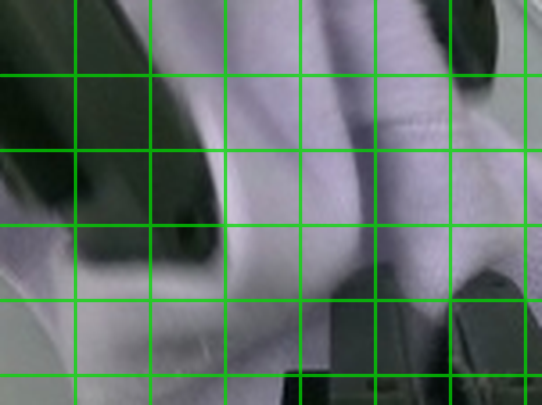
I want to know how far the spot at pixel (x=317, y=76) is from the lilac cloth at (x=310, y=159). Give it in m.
0.008 m
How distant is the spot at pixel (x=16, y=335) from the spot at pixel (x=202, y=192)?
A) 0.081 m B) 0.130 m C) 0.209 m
A
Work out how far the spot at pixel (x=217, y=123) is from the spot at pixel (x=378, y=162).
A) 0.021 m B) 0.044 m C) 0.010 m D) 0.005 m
A
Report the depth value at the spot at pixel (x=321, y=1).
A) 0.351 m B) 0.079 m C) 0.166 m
B
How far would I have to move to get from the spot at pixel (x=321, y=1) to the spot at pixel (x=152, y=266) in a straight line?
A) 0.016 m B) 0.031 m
B
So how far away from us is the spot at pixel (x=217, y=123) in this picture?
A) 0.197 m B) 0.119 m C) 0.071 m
C
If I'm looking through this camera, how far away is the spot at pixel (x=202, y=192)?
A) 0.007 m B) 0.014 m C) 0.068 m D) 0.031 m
C
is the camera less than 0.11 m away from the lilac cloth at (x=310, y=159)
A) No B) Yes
B
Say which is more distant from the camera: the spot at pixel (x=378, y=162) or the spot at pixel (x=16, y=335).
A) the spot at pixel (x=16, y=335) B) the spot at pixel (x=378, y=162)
A
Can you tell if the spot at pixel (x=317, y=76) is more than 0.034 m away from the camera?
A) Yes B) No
A
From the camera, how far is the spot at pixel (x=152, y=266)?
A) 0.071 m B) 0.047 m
A
